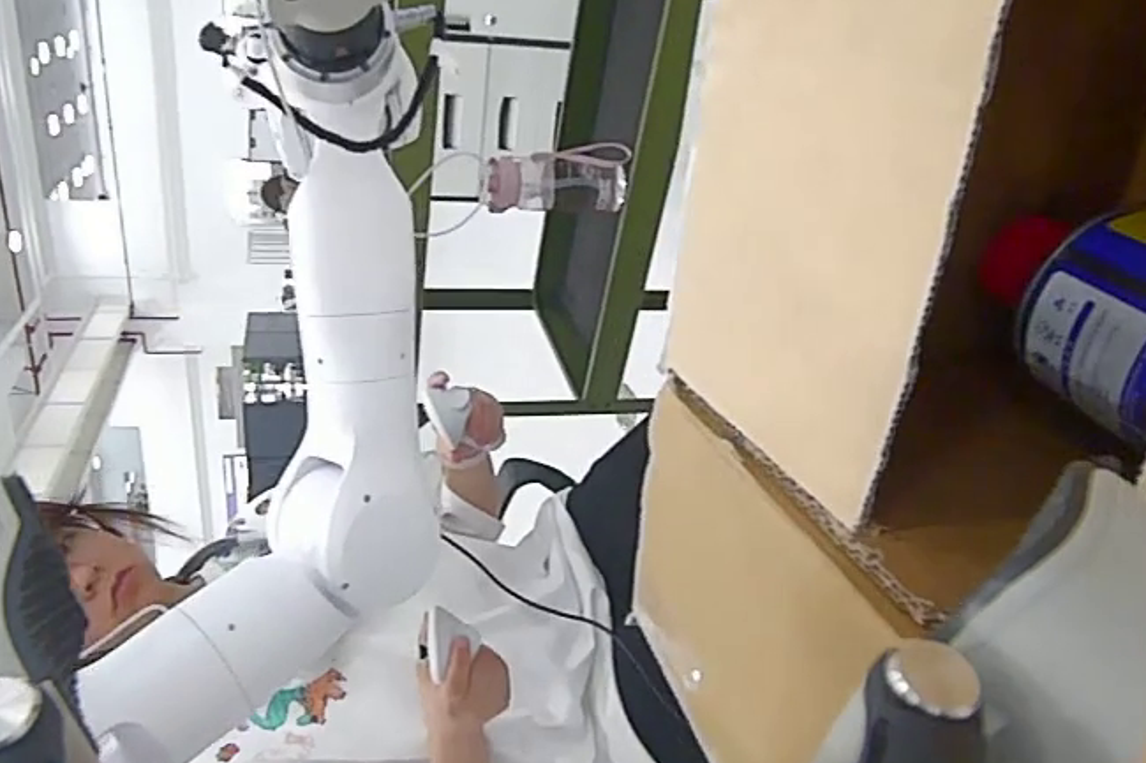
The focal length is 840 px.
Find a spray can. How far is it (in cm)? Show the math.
Pixel: (1113, 296)
Edge pixels: (1054, 389), (1127, 208)
Span in pixels = sqrt((1127 - 1054)^2 + (389 - 208)^2) = 195 px
Real span ≈ 5.7 cm
Distance = focal length * real span / span in pixels = 840 * 5.7 / 195 = 24.6 cm
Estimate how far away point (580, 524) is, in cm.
95.7
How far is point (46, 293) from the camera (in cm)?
715.1
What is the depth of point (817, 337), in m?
0.23
